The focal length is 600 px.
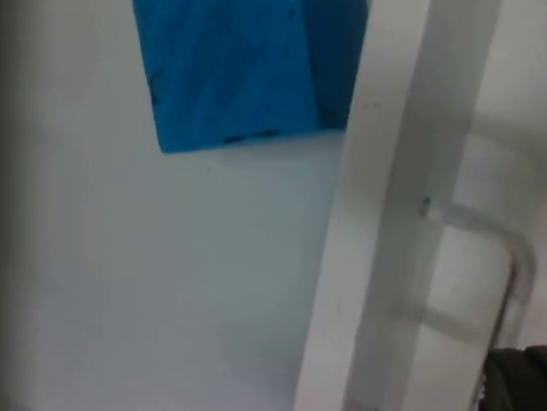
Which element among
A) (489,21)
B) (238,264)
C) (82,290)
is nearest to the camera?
(489,21)

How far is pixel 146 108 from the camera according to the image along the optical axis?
0.249 metres

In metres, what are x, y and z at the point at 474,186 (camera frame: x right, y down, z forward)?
(0.060, -0.006, 0.180)

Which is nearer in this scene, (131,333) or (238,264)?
(238,264)

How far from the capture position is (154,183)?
0.258 metres

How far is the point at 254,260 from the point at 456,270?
79 mm

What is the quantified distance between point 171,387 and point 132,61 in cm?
14.2

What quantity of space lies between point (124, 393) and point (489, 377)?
215mm

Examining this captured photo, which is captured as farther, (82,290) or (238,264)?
(82,290)

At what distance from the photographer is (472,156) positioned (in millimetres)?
179

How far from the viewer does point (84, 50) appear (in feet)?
0.824

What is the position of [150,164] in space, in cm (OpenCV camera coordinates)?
(-5.2, -1.7, 25.7)

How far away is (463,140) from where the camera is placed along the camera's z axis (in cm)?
17.8

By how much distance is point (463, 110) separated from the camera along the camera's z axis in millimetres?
174

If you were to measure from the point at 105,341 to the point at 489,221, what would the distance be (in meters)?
0.187

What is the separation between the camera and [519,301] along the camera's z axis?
0.176 metres

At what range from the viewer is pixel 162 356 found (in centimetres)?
27.0

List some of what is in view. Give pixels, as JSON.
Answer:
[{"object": "blue block", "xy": [236, 64]}]
